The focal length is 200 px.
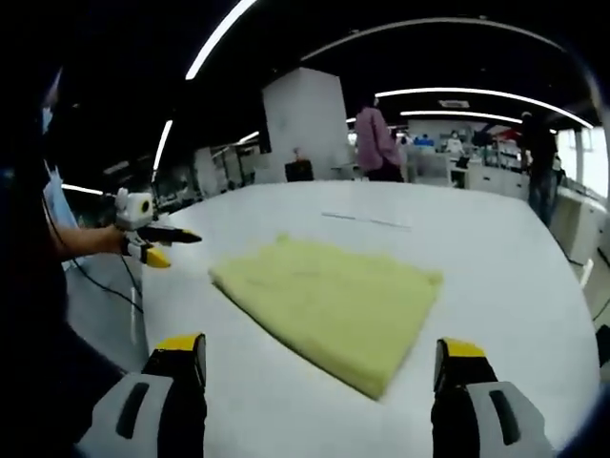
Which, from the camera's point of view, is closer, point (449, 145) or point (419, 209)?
point (419, 209)

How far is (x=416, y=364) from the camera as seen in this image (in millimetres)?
156

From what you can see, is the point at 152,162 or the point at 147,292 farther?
the point at 152,162

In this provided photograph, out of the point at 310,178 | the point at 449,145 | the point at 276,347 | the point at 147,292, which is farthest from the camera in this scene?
the point at 449,145

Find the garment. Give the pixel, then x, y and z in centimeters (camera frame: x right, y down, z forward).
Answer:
(328,301), at (1.6, 7.5, 26.5)

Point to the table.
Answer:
(497, 267)

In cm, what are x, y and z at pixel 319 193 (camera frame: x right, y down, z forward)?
(1.7, -25.4, 96.8)

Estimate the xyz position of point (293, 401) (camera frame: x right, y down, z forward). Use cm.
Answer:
(-2.1, 14.3, 14.4)

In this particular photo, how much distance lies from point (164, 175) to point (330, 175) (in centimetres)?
424.0

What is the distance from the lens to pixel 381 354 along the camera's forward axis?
0.172 metres

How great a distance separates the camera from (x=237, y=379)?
16.8cm

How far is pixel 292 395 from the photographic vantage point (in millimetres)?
150

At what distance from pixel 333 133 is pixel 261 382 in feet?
11.669

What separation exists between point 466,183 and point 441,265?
2105 millimetres

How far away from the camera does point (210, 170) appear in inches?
186.85

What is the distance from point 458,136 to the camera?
4253 millimetres

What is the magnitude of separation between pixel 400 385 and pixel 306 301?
0.167 metres

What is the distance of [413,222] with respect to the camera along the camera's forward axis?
478 millimetres

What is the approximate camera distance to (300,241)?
458 mm
